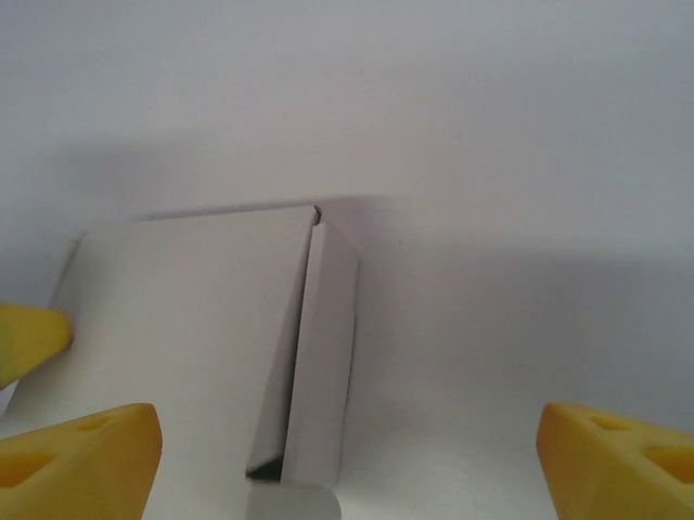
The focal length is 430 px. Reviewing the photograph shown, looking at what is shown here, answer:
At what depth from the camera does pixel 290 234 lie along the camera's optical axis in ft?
0.531

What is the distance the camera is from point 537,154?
18.2cm

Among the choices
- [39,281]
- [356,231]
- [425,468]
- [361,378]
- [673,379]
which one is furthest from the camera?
[39,281]

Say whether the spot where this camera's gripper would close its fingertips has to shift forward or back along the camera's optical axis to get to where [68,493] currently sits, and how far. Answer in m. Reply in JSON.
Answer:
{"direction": "back", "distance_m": 0.030}

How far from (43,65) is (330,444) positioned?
0.448 m

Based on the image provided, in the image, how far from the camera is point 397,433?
0.170 metres

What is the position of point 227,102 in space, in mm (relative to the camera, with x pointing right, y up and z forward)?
(-80, 103, 276)

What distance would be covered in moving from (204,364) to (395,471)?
8.5 centimetres

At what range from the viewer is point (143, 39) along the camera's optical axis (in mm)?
342

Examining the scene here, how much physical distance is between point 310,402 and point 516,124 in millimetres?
149

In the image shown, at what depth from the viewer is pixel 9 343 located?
164mm

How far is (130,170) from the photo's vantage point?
29.4 cm

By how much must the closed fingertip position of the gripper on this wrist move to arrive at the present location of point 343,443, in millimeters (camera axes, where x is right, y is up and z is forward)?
(-3, -42, 83)

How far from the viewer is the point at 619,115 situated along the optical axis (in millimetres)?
174

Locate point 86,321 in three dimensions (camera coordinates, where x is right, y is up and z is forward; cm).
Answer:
(-12.1, -2.8, 19.3)

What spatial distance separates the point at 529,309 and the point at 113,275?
0.608 ft

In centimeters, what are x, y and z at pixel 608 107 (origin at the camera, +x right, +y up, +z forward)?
(10.9, 6.4, 17.6)

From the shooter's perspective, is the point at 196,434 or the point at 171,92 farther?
the point at 171,92

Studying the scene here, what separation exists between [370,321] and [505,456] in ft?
0.244

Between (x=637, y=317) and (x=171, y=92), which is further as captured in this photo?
(x=171, y=92)

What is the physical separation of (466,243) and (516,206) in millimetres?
26

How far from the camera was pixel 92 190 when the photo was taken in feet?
1.001

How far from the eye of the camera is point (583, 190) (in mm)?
170

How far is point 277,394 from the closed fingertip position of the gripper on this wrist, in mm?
54

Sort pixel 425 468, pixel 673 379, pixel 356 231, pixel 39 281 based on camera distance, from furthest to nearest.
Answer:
1. pixel 39 281
2. pixel 356 231
3. pixel 425 468
4. pixel 673 379

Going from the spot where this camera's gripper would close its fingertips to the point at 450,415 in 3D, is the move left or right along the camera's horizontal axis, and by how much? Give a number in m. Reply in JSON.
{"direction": "right", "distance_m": 0.038}

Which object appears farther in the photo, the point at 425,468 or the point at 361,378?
the point at 361,378
